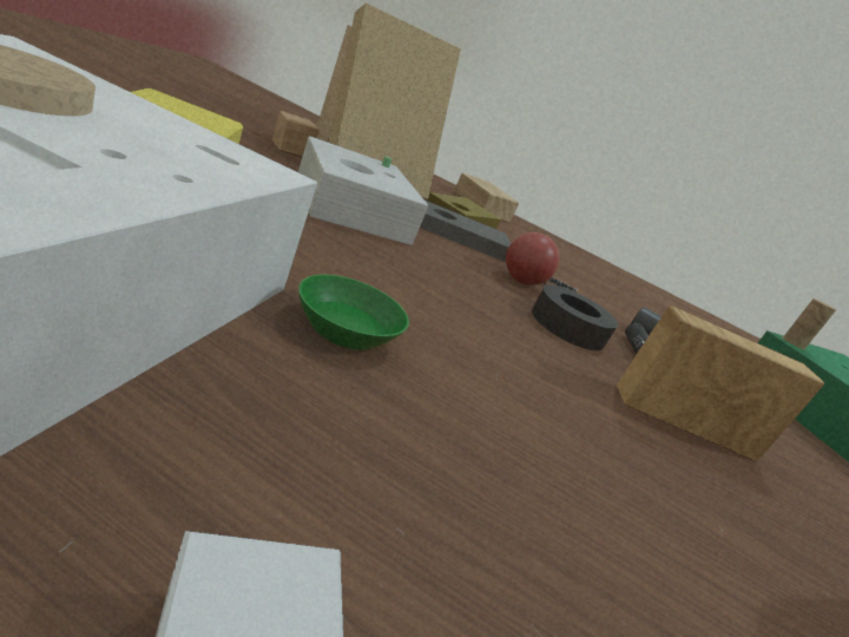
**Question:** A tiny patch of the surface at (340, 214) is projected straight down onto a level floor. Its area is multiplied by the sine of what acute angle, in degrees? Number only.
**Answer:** 0

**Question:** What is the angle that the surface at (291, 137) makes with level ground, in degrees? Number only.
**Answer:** 90

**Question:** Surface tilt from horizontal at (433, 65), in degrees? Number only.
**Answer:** 68

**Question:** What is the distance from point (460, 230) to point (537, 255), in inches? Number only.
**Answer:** 3

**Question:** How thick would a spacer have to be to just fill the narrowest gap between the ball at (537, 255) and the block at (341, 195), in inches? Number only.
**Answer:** 3

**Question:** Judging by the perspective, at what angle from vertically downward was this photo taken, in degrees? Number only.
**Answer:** 66

